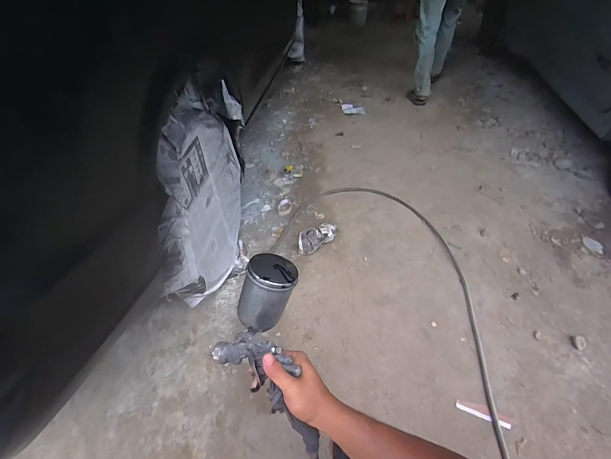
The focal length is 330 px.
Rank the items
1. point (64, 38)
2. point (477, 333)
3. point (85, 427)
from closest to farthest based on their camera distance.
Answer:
point (64, 38)
point (85, 427)
point (477, 333)

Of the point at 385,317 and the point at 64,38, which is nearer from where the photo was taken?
the point at 64,38

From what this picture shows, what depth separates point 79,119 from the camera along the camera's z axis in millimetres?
554

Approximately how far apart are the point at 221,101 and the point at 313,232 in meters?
0.590

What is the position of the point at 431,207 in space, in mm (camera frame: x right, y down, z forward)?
(616, -102, 1568)

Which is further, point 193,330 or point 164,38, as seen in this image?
point 193,330

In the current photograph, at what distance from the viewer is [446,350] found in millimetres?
1003

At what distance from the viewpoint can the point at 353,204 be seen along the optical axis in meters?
1.583

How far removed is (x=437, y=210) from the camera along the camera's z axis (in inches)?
61.55

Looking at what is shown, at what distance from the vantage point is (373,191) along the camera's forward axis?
165.5 centimetres

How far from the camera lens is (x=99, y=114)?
0.583 metres

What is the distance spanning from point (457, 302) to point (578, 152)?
142.0cm

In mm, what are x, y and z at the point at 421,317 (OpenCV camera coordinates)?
(394, 297, 1083)

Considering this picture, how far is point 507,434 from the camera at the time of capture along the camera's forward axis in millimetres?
822

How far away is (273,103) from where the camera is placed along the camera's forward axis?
2.687 metres

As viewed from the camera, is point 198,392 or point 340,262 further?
point 340,262

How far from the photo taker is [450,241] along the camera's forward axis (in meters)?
1.378

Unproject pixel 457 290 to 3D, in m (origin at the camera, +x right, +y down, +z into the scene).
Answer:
(0.544, 0.218, 1.141)

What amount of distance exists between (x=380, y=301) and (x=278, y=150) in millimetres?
1248

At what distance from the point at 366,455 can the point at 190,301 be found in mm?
765

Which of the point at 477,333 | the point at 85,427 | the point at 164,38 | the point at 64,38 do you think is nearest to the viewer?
the point at 64,38

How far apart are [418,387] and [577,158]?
5.484 ft

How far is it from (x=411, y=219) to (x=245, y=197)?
2.666 feet
